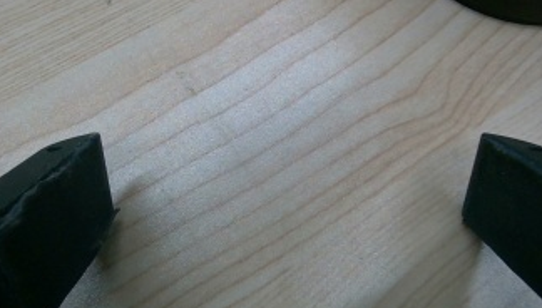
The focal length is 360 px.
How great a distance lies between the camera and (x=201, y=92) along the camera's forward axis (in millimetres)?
108

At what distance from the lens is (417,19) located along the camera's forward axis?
0.396ft

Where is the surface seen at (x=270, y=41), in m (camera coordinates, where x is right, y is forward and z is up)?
(0.000, 0.116, 0.036)

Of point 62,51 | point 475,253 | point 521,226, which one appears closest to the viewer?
point 521,226

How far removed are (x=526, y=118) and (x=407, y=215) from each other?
49mm

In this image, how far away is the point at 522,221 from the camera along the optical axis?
71 millimetres

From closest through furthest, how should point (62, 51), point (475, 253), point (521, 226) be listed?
point (521, 226) → point (475, 253) → point (62, 51)

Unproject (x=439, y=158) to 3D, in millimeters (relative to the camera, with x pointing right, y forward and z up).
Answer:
(47, 102, -1)

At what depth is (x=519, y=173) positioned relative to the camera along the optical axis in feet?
0.230

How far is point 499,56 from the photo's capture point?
0.379 ft

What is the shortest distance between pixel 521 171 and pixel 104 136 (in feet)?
0.329

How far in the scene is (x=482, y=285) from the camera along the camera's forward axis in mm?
89

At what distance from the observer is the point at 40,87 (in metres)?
0.107

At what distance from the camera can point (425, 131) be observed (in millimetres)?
105

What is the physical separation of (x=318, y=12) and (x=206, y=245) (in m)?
0.082

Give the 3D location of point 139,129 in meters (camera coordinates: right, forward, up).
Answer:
(-0.038, 0.103, 0.007)

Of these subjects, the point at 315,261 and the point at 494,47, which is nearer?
the point at 315,261

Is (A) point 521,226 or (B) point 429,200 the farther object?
(B) point 429,200

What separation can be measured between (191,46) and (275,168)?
48 mm

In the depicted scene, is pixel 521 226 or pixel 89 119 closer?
pixel 521 226

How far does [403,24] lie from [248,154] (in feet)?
0.224

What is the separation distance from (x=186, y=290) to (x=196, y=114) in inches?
1.89

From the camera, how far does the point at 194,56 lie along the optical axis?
0.113 m
